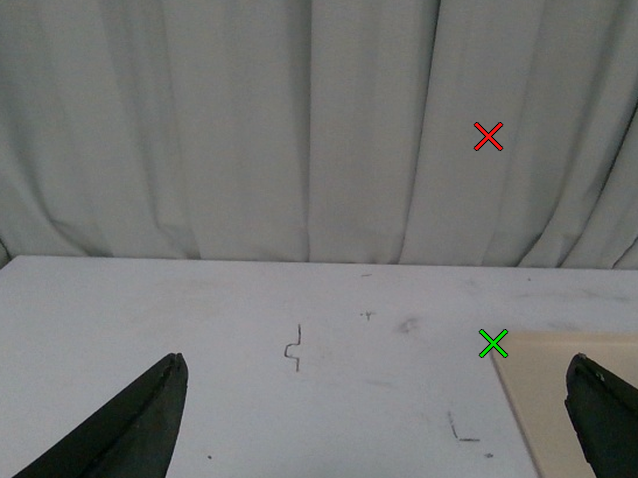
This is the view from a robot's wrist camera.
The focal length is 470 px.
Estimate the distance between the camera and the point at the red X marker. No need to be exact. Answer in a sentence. The depth at the point at the red X marker is 51 centimetres.
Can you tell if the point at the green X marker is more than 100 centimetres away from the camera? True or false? False.
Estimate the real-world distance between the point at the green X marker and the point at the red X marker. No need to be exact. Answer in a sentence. The point at the red X marker lies at a distance from the point at the green X marker of about 22 centimetres.
